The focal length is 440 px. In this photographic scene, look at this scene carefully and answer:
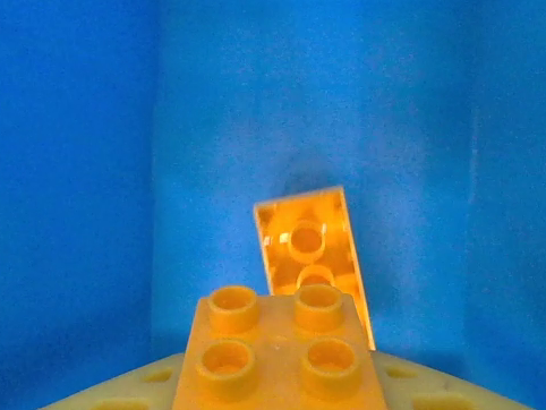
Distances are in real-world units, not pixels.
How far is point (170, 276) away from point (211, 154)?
0.053 metres

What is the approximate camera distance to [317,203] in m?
0.155

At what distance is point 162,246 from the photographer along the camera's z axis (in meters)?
0.183

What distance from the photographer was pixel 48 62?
116mm

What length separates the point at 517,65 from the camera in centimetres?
13.7

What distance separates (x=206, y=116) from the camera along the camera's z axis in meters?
0.180

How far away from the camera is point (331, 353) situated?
0.069m

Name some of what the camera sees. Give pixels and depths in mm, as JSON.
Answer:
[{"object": "square orange brick", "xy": [279, 373], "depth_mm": 68}]

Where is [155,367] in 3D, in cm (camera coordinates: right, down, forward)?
(-2.2, 3.0, 8.2)

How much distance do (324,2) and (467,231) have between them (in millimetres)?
105

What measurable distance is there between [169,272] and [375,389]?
13.1cm

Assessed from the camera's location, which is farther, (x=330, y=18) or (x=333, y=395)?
(x=330, y=18)

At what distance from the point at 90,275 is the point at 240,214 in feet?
0.206

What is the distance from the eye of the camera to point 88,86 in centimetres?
13.5

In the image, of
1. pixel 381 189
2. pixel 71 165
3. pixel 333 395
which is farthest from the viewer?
pixel 381 189

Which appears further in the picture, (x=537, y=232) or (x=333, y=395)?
(x=537, y=232)

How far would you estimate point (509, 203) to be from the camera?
0.459 ft

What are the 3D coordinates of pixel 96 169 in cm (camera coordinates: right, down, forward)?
(-5.6, -1.1, 14.1)
